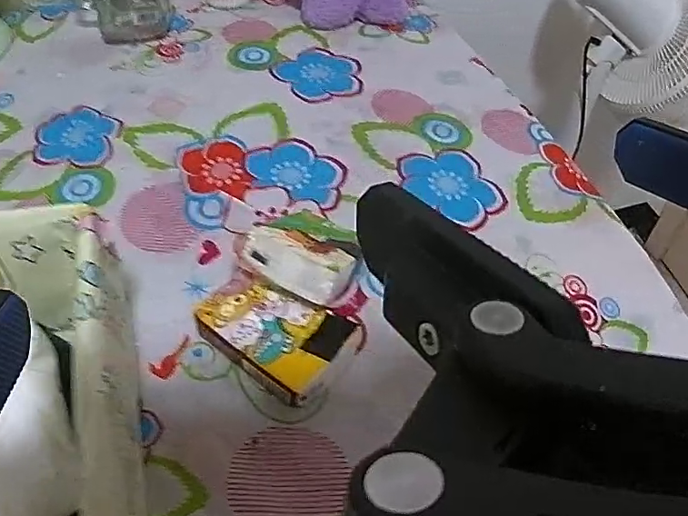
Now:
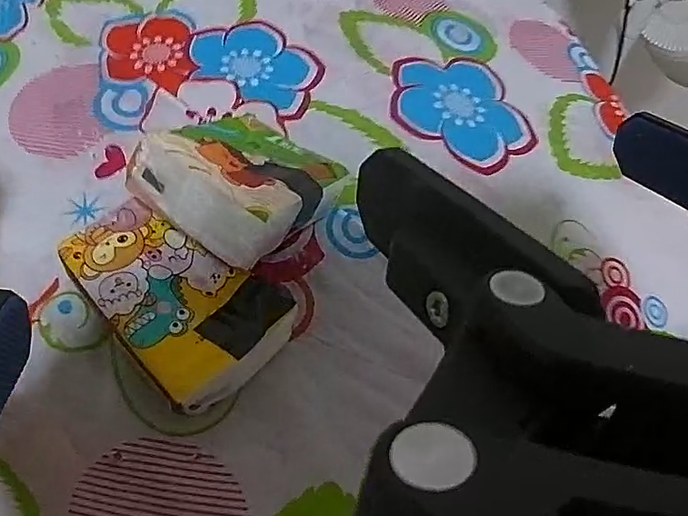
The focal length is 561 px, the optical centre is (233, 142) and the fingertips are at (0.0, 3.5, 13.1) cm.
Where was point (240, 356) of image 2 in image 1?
[330, 361]
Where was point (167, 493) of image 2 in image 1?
[293, 461]
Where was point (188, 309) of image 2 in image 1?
[291, 336]
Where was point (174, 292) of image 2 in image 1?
[280, 328]
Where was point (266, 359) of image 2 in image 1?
[343, 366]
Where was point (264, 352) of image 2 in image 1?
[342, 361]
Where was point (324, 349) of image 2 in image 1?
[379, 358]
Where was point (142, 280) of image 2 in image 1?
[258, 322]
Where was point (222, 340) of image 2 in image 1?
[318, 351]
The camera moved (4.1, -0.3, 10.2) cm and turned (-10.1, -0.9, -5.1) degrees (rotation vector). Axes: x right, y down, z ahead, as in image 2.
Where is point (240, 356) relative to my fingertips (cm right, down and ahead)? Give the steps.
Match in image 1: (330, 361)
Lens distortion: too large to triangulate
Depth by eye ≈ 16.3 cm
Right of the camera ≈ 0.2 cm
Down from the camera ≈ 6.5 cm
Offset = (right, down, depth) - fingertips = (0.2, 6.5, 16.3) - (0.0, 3.5, 13.1) = (0.2, 3.0, 3.2) cm
Between the fingers? no
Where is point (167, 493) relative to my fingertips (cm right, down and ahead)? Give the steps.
Match in image 1: (293, 461)
Lens distortion: significant, but it mostly cancels in the depth
With the camera's turn undone = (293, 461) rotated by (10.1, 0.9, 5.1) degrees = (275, 345)
Parallax in y = 345 - 493 = -148 px
Pixels from centre = 345 - 142 = 203 px
Depth = (focal length * move down - pixels from centre * move ahead) / parallax = (561 * (-0.3) - 203 * 10.2) / (-148) = (-168.3 - 2070.6) / (-148) = -2238.9 / (-148) = 15.1 cm
Right of the camera ≈ -2.1 cm
Down from the camera ≈ 11.1 cm
Offset = (right, down, depth) - fingertips = (-2.1, 11.1, 15.1) - (0.0, 3.5, 13.1) = (-2.1, 7.6, 2.0) cm
Between the fingers? no
